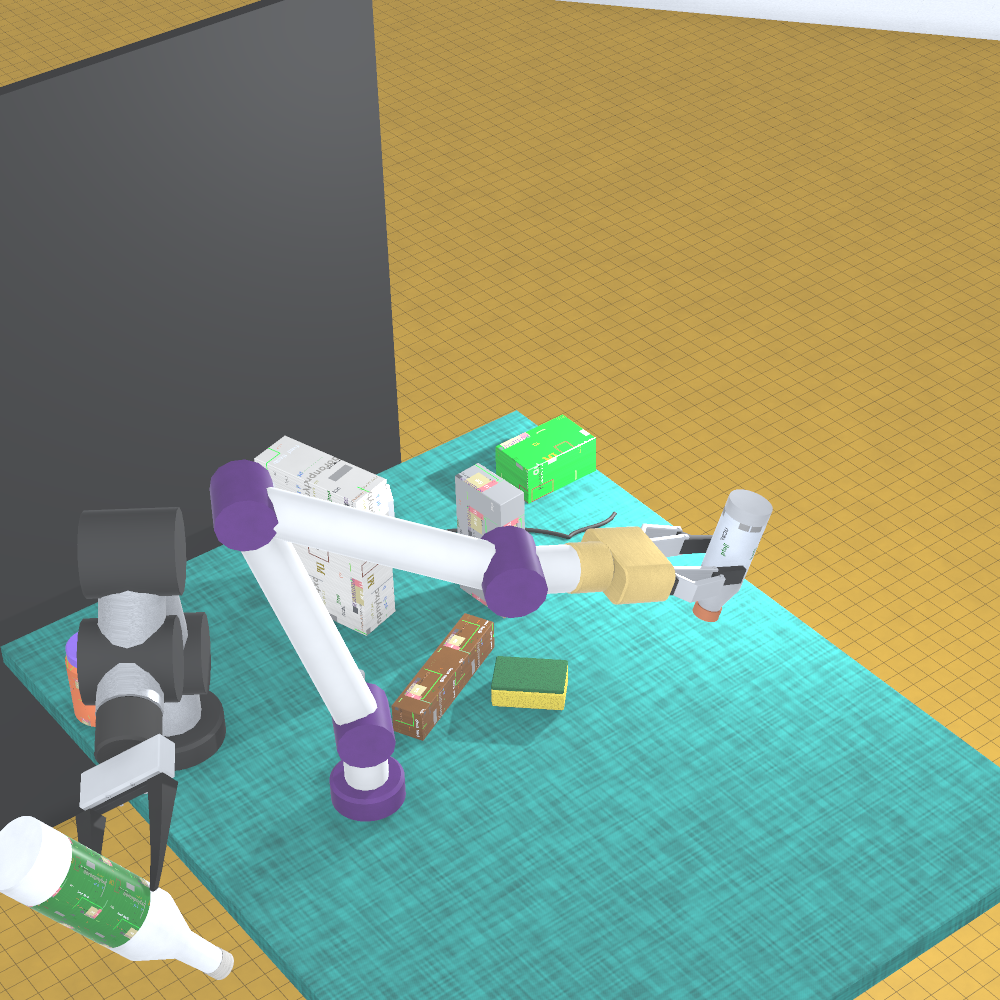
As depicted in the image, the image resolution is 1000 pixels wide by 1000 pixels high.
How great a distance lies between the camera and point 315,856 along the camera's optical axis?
8.476 ft

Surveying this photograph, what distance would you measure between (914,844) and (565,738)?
1.385ft

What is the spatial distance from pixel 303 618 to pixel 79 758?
46.50 inches

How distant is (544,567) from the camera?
2.371 metres

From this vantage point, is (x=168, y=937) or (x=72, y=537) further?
(x=72, y=537)

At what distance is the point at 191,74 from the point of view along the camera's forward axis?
9.973 ft

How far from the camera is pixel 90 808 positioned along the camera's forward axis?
2420mm

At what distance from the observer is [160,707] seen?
2.465 m

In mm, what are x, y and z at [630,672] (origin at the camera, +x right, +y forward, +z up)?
(158, 2813, -208)

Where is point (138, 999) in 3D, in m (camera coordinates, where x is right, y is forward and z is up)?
(-0.509, 3.281, -0.703)

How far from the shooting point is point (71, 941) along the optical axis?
3.370 metres

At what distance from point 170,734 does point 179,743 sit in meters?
0.017

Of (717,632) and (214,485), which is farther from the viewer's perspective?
(717,632)

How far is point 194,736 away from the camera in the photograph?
2.692m

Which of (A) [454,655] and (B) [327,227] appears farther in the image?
(B) [327,227]

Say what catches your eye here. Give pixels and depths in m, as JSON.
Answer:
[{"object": "bottle", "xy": [99, 898], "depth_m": 2.247}, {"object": "box", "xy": [546, 458], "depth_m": 3.068}]

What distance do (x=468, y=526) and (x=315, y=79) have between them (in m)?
0.708

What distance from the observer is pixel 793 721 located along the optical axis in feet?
8.981
